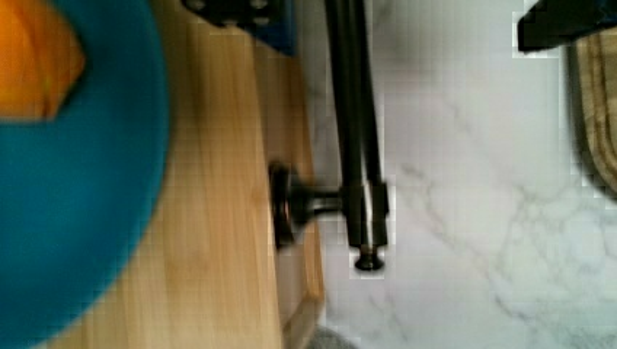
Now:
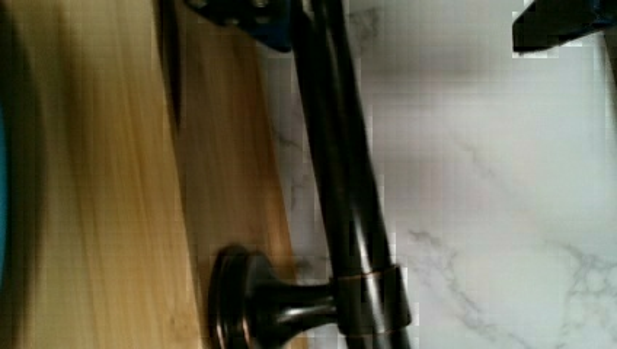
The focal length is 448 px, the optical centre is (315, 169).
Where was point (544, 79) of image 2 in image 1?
[516, 59]
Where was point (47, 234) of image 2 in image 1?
[178, 136]
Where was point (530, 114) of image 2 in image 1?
[501, 85]
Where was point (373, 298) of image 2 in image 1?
[367, 200]
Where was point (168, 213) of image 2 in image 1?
[252, 128]
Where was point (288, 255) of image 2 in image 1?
[311, 176]
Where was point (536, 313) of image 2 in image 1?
[486, 231]
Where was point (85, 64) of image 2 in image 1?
[205, 33]
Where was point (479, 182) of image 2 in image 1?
[457, 133]
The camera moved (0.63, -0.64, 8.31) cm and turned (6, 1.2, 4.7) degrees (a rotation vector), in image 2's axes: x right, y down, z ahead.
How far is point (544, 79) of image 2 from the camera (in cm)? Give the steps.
In image 1: (516, 59)
Lens distortion: small
With the camera's turn undone = (516, 59) rotated by (-6, -1.2, -4.7) degrees = (493, 93)
Shift in x = 493 - 544 = -51 px
Pixels from centre = 493 - 315 = 178 px
Depth = (focal length * move right - pixels from centre * move ahead) / shift = (448 * 0.63 - 178 * 8.31) / (-51) = (282.24 - 1479.18) / (-51) = -1196.94 / (-51) = 23.5 cm
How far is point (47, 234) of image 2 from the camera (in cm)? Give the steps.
In image 1: (178, 136)
Lens distortion: small
With the camera's turn undone = (178, 136) rotated by (-6, -1.2, -4.7) degrees = (167, 195)
Shift in x = 167 - 47 = 120 px
Pixels from centre = 167 - 315 = -148 px
Depth = (focal length * move right - pixels from centre * move ahead) / shift = (448 * 0.63 - (-148) * 8.31) / 120 = (282.24 - (-1229.88)) / 120 = 1512.12 / 120 = 12.6 cm
